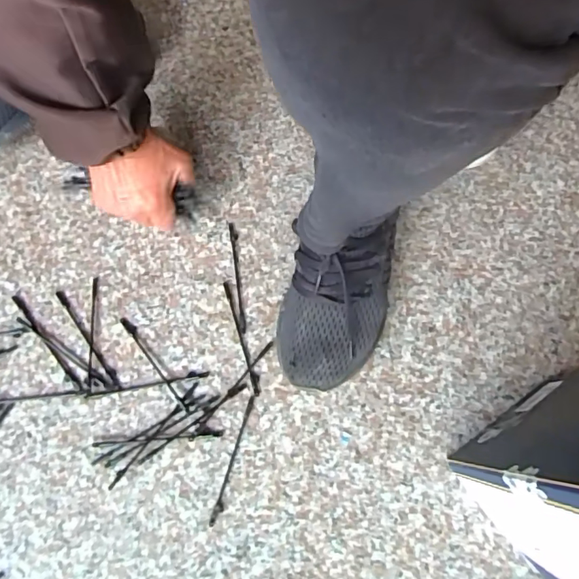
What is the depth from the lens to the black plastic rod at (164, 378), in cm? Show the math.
Edge pixels: (123, 317), (189, 410)
Real size parallel to the image plane ≈ 11.0 cm
Size in the image = √((189 − 123)² + (410 − 317)²) = 114 px
Focal length ≈ 500 px
Depth = focal length × real size / size in the image = 500 × 11.0 / 114 = 48.2 cm
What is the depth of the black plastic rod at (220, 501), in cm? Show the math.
Edge pixels: (255, 396), (212, 526)
Real size parallel to the image plane ≈ 12.6 cm
Size in the image = √((255 − 212)² + (526 − 396)²) = 137 px
Depth = focal length × real size / size in the image = 500 × 12.6 / 137 = 46.0 cm
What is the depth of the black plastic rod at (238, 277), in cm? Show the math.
Edge pixels: (232, 223), (244, 332)
Real size parallel to the image plane ≈ 11.2 cm
Size in the image = √((244 − 232)² + (332 − 223)²) = 110 px
Depth = focal length × real size / size in the image = 500 × 11.2 / 110 = 50.9 cm
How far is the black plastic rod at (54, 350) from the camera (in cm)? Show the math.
Edge pixels: (12, 297), (83, 390)
Real size parallel to the image plane ≈ 11.4 cm
Size in the image = √((83 − 12)² + (390 − 297)²) = 117 px
Depth = focal length × real size / size in the image = 500 × 11.4 / 117 = 48.7 cm
